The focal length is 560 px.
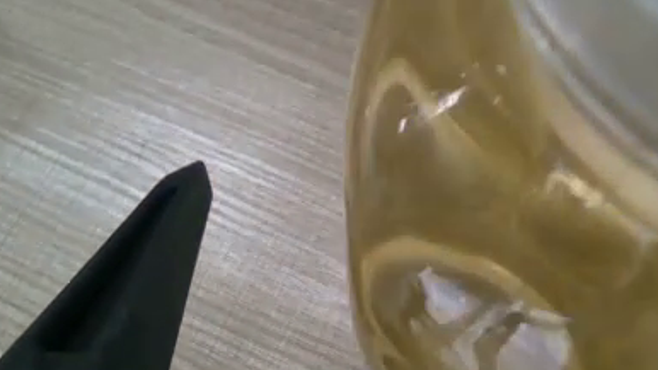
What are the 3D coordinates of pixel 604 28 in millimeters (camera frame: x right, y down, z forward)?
(104, -59, 202)

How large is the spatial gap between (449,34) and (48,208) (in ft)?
0.50

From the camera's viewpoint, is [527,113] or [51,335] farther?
[527,113]

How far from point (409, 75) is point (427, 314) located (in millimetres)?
86

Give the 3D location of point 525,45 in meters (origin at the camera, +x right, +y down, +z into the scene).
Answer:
(0.073, -0.051, 0.201)

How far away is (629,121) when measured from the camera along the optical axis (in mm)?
187

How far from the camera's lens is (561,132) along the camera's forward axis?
0.19m

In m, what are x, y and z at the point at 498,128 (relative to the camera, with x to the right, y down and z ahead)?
(0.059, -0.019, 0.188)

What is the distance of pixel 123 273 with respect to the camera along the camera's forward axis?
92 millimetres

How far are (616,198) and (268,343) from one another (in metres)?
0.12

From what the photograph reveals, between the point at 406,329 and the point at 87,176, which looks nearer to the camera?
the point at 406,329

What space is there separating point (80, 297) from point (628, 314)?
0.15 metres

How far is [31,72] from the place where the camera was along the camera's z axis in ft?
0.73

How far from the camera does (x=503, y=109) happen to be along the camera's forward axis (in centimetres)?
19.1

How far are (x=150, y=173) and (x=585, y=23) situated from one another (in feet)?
0.55

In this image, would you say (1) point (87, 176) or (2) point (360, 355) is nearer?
(2) point (360, 355)

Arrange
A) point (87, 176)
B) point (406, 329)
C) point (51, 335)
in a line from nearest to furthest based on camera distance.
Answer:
point (51, 335) → point (406, 329) → point (87, 176)

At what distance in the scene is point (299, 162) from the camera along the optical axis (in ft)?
0.64

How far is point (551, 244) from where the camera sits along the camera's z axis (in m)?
0.17

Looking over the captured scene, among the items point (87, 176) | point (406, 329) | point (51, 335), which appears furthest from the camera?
point (87, 176)

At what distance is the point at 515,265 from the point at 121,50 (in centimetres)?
16.4

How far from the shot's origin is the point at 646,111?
7.43 inches

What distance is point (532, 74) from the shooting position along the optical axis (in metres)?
0.20
